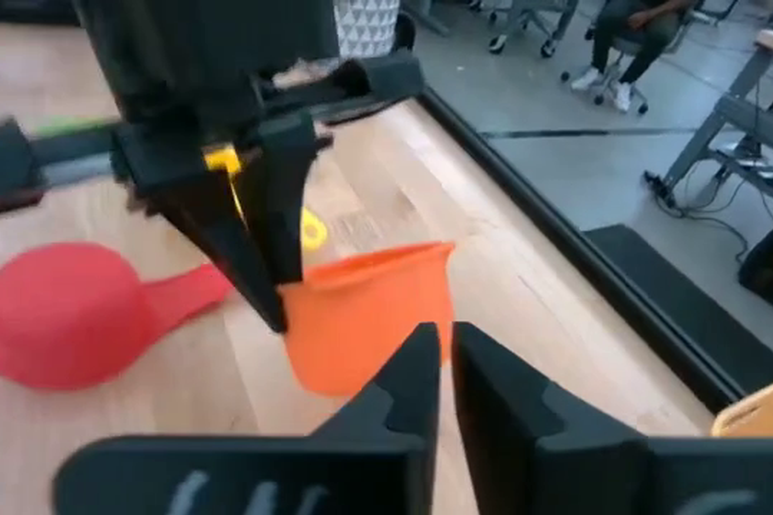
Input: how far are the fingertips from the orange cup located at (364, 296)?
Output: ~2.9 in
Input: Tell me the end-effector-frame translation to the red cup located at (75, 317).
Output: 6.7 in to the left, 1.9 in down, 4.1 in forward
